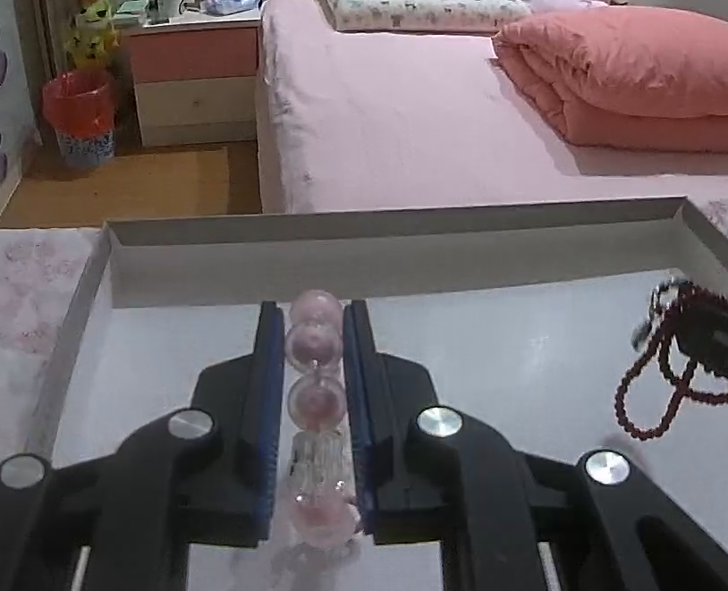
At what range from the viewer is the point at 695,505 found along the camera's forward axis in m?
0.180

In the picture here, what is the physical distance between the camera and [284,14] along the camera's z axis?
1596 mm

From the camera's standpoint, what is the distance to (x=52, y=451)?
0.162m

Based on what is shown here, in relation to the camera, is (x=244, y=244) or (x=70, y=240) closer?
(x=244, y=244)

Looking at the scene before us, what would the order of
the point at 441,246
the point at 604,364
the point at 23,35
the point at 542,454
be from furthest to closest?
the point at 23,35, the point at 441,246, the point at 604,364, the point at 542,454

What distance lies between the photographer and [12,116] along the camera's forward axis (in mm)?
1519

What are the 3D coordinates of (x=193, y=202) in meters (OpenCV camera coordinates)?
(-0.513, -0.272, 1.586)

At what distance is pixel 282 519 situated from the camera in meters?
0.177

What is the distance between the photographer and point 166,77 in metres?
1.626

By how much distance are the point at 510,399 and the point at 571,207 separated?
0.379 ft

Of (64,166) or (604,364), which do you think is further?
(64,166)

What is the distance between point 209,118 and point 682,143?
146.1cm

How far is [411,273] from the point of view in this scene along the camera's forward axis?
0.886 ft

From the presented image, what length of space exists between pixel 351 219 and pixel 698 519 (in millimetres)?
207

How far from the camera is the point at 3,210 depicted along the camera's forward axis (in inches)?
57.55

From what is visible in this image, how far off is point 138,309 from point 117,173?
163.9 cm

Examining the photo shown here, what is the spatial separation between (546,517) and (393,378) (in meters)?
0.038

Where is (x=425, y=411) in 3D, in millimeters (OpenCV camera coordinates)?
(10, 19, 86)

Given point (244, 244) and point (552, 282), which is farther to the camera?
point (552, 282)

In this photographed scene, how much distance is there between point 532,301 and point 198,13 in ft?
5.569

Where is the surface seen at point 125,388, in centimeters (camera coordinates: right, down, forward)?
(-9.5, 4.1, 20.8)

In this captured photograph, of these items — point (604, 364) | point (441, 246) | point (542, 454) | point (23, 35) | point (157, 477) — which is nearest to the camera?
point (157, 477)

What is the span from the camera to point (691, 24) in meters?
1.036
